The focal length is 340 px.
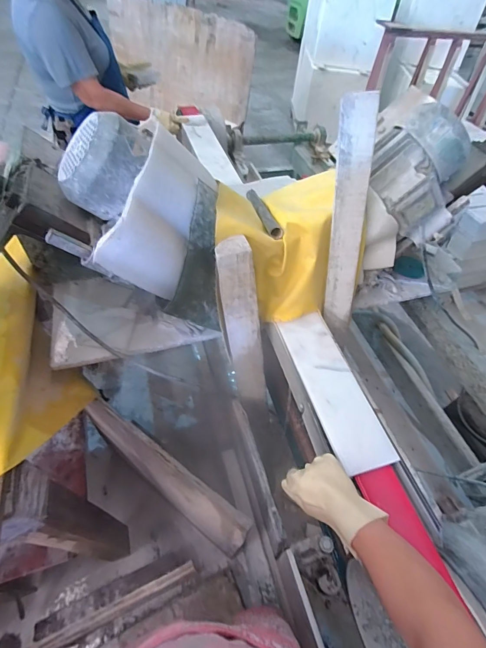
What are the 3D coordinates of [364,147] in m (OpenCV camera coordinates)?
(0.210, -0.307, 0.589)

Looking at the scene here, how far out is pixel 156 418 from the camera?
1416 mm

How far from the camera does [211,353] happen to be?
4.376ft

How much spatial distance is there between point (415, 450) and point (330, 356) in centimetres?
97.1

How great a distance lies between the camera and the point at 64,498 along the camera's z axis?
2.239 ft

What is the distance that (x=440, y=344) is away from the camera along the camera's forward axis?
119.3 cm

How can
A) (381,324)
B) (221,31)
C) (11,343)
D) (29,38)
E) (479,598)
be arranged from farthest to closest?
(221,31) → (381,324) → (29,38) → (11,343) → (479,598)

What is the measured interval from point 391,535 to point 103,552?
0.903 metres

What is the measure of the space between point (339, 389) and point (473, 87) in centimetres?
247.5

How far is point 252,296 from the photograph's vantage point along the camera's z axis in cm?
65.8

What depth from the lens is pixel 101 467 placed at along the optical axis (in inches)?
49.99

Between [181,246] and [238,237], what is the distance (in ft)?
0.364

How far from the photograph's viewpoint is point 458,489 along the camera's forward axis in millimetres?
1276

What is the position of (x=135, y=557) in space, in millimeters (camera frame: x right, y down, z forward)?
(-353, 767, 1117)

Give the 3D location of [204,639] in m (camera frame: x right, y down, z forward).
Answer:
(-0.046, 0.374, 0.403)

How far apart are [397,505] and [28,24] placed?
62.49 inches

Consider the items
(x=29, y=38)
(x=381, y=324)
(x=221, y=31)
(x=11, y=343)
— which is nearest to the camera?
(x=11, y=343)

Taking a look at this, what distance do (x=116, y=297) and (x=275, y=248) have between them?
1.407 ft

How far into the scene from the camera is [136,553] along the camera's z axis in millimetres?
1128

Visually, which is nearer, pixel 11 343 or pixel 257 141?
pixel 11 343

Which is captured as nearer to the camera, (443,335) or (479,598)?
(479,598)

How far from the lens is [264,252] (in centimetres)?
66.6
